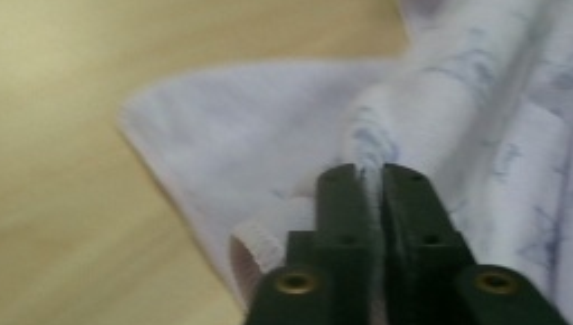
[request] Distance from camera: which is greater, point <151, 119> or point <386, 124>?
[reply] Point <151, 119>
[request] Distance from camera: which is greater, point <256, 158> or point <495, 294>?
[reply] Point <256, 158>
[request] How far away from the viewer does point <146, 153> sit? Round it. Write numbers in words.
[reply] Twenty-three centimetres
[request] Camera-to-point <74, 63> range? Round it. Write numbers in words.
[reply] Twenty-six centimetres
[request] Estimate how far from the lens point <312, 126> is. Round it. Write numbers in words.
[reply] Twenty-four centimetres
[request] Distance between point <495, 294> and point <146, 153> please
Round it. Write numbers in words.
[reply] Nineteen centimetres
